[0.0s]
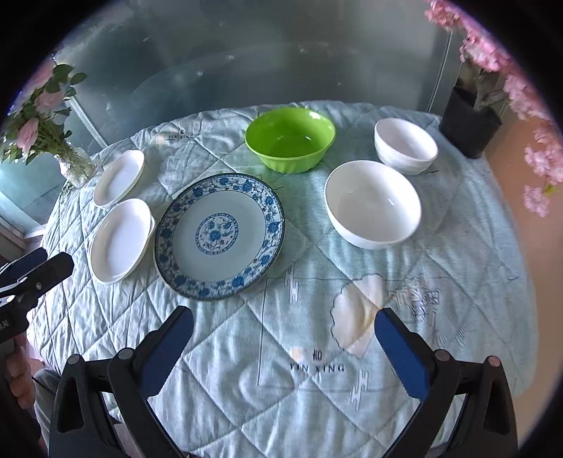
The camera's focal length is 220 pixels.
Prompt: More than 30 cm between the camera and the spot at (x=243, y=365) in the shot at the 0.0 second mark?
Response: No

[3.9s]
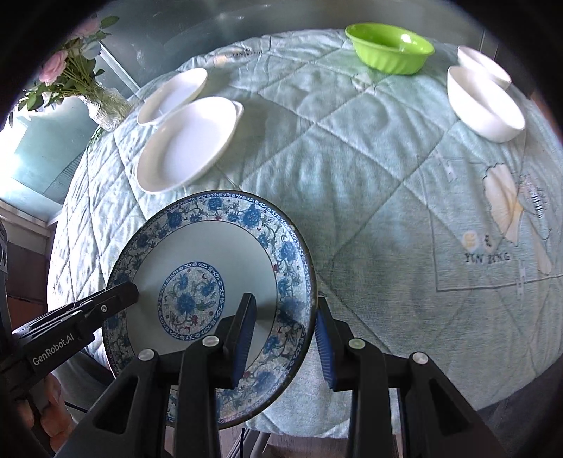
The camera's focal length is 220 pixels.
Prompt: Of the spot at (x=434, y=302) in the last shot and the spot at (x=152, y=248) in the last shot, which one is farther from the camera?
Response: The spot at (x=152, y=248) in the last shot

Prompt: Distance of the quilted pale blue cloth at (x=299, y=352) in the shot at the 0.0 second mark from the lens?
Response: ~20.2 cm

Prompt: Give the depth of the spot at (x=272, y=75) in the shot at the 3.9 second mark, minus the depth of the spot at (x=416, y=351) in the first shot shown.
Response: 17.7 cm

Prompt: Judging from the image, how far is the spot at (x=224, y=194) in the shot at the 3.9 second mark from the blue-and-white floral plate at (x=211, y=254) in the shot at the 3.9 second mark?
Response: ~4.7 cm

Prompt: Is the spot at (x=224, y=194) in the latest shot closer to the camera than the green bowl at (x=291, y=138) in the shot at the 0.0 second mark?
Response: Yes

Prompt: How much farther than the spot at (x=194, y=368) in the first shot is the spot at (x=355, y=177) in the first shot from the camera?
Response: ~4.6 cm

